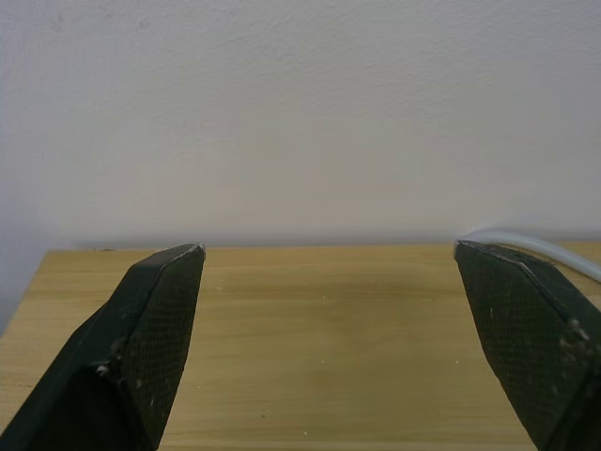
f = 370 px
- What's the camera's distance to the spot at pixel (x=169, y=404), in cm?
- Approx. 7.1 cm.
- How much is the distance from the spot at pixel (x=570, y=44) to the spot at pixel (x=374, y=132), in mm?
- Approx. 100 mm.
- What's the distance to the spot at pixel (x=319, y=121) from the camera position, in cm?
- Approx. 20.8 cm.
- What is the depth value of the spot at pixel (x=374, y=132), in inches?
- Approx. 8.3 in.
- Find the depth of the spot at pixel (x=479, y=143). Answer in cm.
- Approx. 21.3 cm.
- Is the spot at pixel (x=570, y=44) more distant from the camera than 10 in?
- No.
